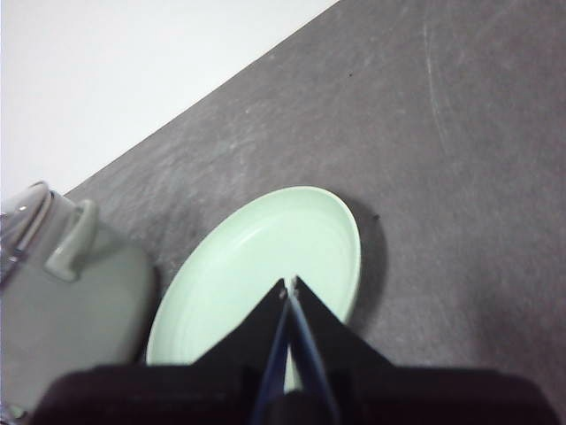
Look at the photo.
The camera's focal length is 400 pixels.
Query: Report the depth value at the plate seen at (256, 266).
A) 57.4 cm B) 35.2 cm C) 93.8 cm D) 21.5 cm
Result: B) 35.2 cm
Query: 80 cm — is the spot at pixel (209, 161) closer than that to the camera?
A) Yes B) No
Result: A) Yes
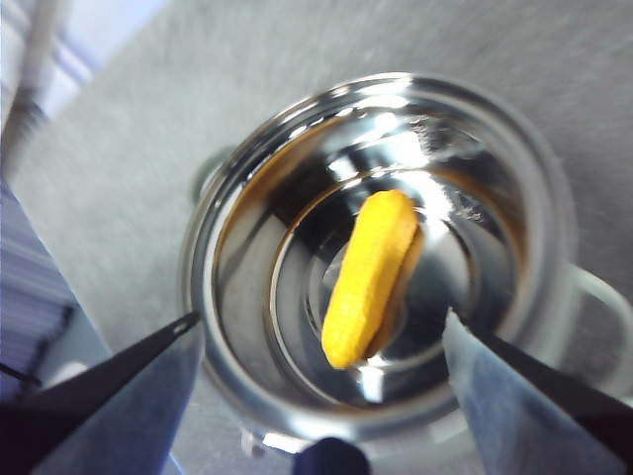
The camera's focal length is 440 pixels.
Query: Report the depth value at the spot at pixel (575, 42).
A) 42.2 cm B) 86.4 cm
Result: A) 42.2 cm
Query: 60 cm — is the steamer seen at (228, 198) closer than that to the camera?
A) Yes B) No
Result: A) Yes
